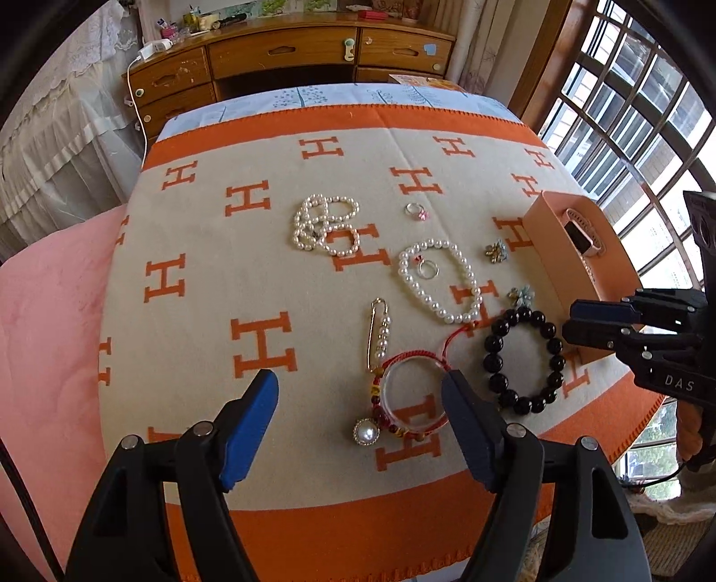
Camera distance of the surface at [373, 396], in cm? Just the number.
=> 17.3
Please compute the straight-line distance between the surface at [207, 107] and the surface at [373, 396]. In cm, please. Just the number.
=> 50.6
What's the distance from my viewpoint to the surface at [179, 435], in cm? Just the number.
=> 15.4
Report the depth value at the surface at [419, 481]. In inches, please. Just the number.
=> 6.2
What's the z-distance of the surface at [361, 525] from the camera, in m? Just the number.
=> 0.141
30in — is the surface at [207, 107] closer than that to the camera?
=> Yes
